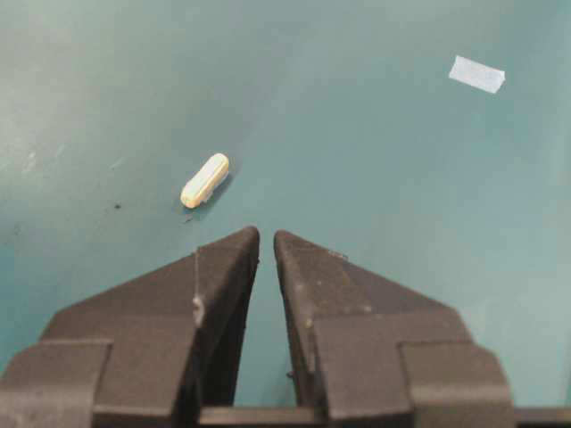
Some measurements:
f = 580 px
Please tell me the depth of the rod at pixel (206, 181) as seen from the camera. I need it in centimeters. The rod at pixel (206, 181) is at a depth of 22.4 cm.
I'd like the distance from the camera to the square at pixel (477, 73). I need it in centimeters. In camera coordinates, the square at pixel (477, 73) has a depth of 29.6 cm.
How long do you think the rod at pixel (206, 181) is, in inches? Physically, the rod at pixel (206, 181) is about 1.1 in in length.
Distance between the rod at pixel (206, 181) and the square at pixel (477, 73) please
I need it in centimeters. The Euclidean distance from the rod at pixel (206, 181) to the square at pixel (477, 73) measures 15.9 cm.
